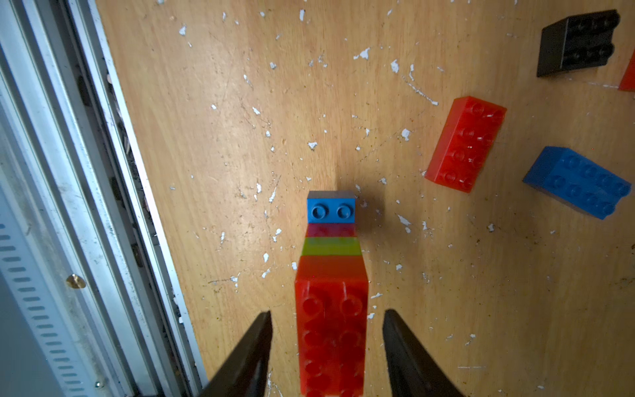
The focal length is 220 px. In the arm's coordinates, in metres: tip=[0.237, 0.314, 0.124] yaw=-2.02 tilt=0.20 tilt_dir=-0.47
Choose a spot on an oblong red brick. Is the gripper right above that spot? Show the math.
Oblong red brick: pixel (331, 309)
Going straight down, the gripper lands at: (322, 323)
Offset right in the image ~ 0.004 m
Offset up in the image ~ 0.008 m
Image right, in the arm's axes = (cos(yaw), sin(yaw)) = (cos(-2.02), sin(-2.02)) = (-0.434, -0.901)
Image up, in the arm's axes = (-sin(yaw), cos(yaw)) = (0.901, -0.434)
Move = offset right * image right + offset up * image up = 0.004 * (-0.434, -0.901) + 0.008 * (0.901, -0.434) = (0.005, -0.007) m
Target = tip + move = (0.237, 0.314) + (0.005, -0.007) = (0.242, 0.307) m
Distance to move = sqrt(0.005**2 + (-0.007)**2) = 0.009 m
Lined up (within 0.02 m)? 0.009 < 0.02, so yes
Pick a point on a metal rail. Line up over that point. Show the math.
Metal rail: pixel (103, 172)
Going straight down, the gripper lands at: (322, 323)
Offset right in the image ~ -0.208 m
Offset up in the image ~ 0.037 m
Image right, in the arm's axes = (cos(yaw), sin(yaw)) = (cos(-2.02), sin(-2.02)) = (-0.434, -0.901)
Image up, in the arm's axes = (-sin(yaw), cos(yaw)) = (0.901, -0.434)
Move = offset right * image right + offset up * image up = -0.208 * (-0.434, -0.901) + 0.037 * (0.901, -0.434) = (0.124, 0.171) m
Target = tip + move = (0.237, 0.314) + (0.124, 0.171) = (0.361, 0.485) m
Distance to move = sqrt(0.124**2 + 0.171**2) = 0.211 m
Lined up before the move (within 0.02 m)? 0.211 >= 0.02, so no
